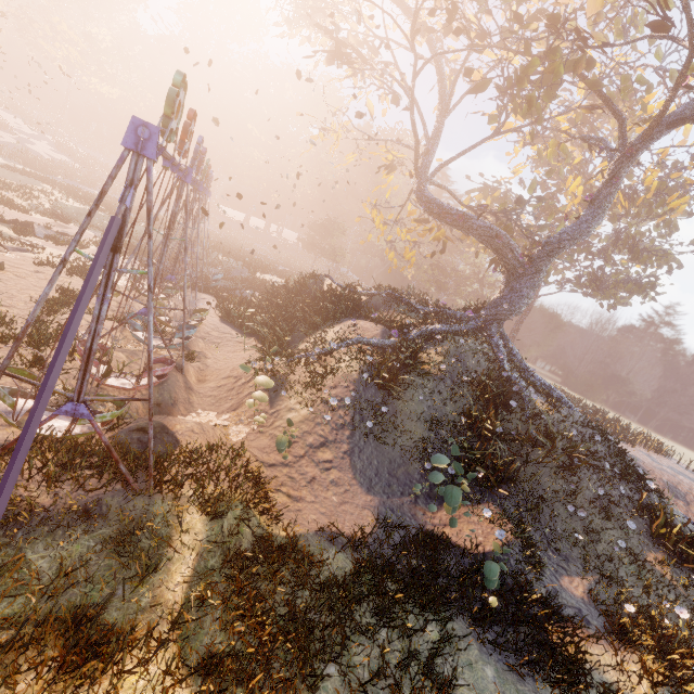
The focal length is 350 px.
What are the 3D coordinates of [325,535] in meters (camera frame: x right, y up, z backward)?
(-0.51, -4.57, -8.42)

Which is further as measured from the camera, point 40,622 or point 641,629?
point 641,629

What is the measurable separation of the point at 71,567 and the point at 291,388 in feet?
25.2

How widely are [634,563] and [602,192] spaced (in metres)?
15.3

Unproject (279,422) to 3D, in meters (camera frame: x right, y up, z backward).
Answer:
(-2.21, -2.46, -11.33)

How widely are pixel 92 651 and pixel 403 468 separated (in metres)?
8.72

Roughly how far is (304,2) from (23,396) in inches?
1195

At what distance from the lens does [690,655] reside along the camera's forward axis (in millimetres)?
7699

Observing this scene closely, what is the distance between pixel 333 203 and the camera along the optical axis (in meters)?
64.2

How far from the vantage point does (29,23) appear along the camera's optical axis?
5069 cm

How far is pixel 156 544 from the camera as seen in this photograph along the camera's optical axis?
5.88 m

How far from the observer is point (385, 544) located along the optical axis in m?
8.73

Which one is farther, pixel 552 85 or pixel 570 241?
pixel 570 241

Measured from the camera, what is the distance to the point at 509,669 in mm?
6375

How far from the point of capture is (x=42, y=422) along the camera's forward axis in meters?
5.67

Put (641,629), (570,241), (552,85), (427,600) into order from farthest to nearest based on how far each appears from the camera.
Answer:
(570,241) > (552,85) > (641,629) > (427,600)

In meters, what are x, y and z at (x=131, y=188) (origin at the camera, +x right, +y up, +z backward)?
(-3.01, 2.22, -4.86)

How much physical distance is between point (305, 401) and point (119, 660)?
8024 mm

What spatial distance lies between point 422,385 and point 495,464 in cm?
386

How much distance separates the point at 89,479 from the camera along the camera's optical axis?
6406mm

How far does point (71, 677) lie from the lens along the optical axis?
13.7ft

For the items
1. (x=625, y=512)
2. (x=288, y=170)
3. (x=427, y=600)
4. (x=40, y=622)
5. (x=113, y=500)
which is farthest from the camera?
(x=288, y=170)

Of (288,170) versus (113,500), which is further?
(288,170)
